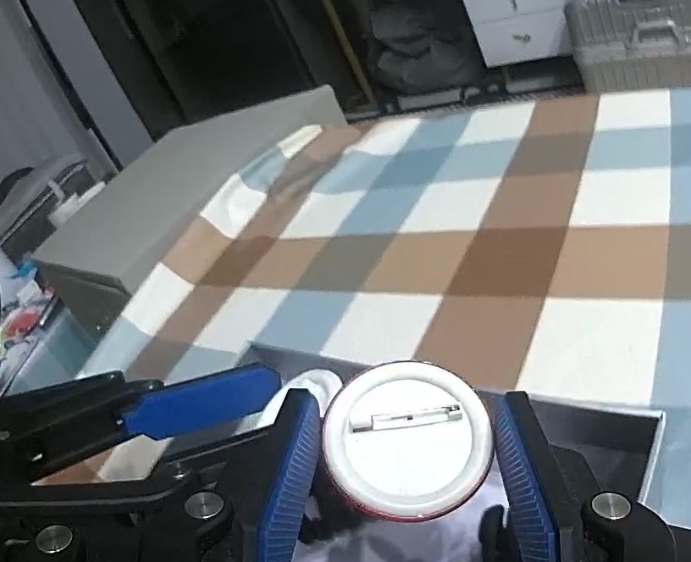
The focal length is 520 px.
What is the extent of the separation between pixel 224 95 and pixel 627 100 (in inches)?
84.05

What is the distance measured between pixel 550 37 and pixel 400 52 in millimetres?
600

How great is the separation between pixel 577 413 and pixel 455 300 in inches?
6.24

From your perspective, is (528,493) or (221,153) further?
(221,153)

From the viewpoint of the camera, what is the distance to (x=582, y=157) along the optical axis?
0.352 metres

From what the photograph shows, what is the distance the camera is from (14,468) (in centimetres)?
14.6

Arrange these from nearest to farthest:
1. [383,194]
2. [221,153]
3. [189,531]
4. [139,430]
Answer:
[189,531] → [139,430] → [383,194] → [221,153]

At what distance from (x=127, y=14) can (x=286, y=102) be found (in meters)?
2.184

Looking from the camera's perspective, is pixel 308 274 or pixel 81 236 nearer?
pixel 308 274

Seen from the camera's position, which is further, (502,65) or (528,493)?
(502,65)

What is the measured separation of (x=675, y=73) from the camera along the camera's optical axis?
1026 millimetres

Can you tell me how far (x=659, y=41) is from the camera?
1.015 m

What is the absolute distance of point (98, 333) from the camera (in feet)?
2.360

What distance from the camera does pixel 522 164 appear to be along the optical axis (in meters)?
0.380

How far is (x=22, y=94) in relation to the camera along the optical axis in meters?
2.749

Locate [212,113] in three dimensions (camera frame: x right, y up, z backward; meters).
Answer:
(-0.656, 0.801, -2.387)

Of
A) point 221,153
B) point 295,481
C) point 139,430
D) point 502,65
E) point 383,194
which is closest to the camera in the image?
point 295,481

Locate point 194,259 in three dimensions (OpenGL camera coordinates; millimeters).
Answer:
(-144, 19, -484)

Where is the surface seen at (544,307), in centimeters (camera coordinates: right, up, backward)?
(10.5, -1.4, -26.2)

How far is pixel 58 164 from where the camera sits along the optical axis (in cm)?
167.4

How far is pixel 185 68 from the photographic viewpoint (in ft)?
7.597

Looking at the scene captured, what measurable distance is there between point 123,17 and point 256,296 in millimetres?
2529

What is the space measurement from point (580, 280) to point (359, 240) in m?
0.181
